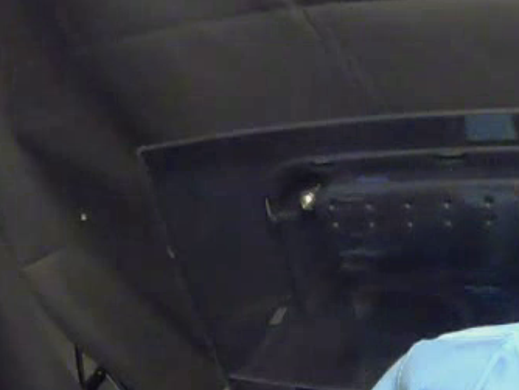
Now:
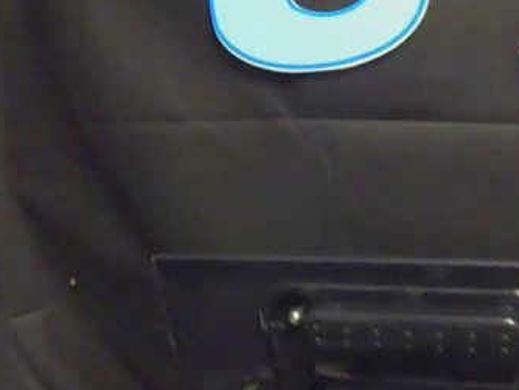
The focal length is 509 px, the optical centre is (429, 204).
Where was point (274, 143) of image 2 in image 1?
[279, 39]
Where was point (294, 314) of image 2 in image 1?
[306, 197]
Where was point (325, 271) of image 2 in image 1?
[338, 141]
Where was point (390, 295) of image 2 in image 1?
[422, 161]
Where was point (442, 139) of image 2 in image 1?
[463, 18]
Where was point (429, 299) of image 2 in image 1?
[471, 161]
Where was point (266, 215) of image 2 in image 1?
[278, 117]
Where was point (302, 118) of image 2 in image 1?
[308, 9]
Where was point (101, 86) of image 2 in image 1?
[91, 7]
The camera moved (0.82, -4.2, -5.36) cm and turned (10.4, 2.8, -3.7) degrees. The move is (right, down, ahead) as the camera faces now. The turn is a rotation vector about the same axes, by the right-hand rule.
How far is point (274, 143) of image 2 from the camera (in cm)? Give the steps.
Same point in image 1: (279, 39)
Lens distortion: too large to triangulate
Depth by eye ≈ 61.7 cm
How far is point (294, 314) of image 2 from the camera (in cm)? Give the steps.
Same point in image 1: (306, 197)
Lens distortion: too large to triangulate
Depth by eye ≈ 30.4 cm
